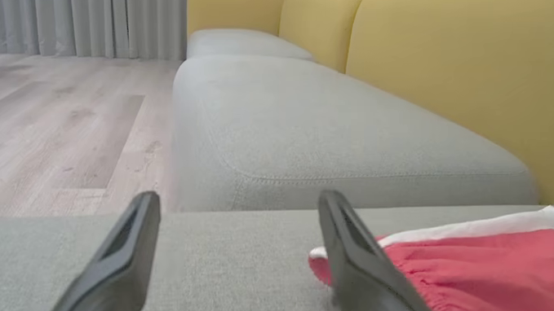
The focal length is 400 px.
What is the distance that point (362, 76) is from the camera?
1.514m

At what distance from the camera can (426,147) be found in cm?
69.0

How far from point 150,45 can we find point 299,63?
2.405 metres

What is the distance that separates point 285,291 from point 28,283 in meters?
0.178

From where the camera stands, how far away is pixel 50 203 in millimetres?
1056

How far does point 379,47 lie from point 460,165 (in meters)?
0.828

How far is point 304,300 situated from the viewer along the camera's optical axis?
10.58 inches

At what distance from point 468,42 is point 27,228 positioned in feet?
3.207

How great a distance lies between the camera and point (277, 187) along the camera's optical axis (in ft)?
1.872

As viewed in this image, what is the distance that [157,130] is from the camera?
1.716 metres

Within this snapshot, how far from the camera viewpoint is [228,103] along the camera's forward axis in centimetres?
84.7

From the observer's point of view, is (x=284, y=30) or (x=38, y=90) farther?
(x=284, y=30)

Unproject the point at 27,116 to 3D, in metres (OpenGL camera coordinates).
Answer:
(-1.138, 0.180, -1.714)

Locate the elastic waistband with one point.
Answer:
[415,276]

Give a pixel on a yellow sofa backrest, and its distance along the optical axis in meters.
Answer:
(530,63), 0.797 meters

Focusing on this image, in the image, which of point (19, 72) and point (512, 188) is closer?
point (512, 188)

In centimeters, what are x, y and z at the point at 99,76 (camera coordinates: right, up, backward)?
(-121.1, 53.9, -262.8)

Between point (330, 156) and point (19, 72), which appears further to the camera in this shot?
point (19, 72)

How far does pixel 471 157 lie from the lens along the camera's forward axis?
27.31 inches
